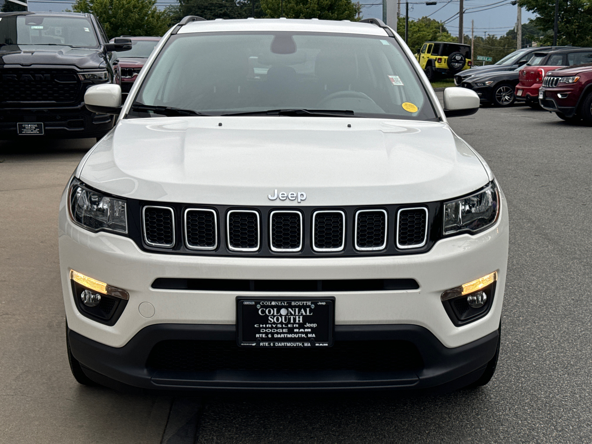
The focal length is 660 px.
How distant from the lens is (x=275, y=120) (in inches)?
129

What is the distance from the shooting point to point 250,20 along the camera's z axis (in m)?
4.36

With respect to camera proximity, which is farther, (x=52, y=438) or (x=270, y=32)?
(x=270, y=32)

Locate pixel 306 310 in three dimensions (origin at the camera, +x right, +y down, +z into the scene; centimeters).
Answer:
(4, 31, 233)

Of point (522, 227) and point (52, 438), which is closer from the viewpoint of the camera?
point (52, 438)

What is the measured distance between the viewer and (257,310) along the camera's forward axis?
233cm

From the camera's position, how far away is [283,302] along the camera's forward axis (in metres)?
2.33

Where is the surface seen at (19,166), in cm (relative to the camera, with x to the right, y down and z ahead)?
(-371, -75, 884)

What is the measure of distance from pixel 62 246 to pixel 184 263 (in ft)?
1.98

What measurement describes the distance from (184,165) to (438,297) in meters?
1.08

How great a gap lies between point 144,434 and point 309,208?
1200mm

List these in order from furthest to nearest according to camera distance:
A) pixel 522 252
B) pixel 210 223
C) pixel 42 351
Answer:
pixel 522 252, pixel 42 351, pixel 210 223

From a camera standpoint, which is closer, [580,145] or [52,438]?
[52,438]

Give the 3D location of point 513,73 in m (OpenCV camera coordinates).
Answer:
(6.57, -4.48, 19.97)

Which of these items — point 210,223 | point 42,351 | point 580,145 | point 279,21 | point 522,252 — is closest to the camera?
point 210,223

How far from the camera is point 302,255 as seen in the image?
235cm

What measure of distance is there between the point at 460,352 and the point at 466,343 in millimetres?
47

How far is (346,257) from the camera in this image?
92.7 inches

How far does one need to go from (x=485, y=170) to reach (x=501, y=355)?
1208mm

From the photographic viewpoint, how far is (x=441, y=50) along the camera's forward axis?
134 ft

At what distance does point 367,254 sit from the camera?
2.37m

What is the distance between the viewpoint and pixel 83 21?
34.6ft

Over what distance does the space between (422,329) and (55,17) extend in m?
9.67
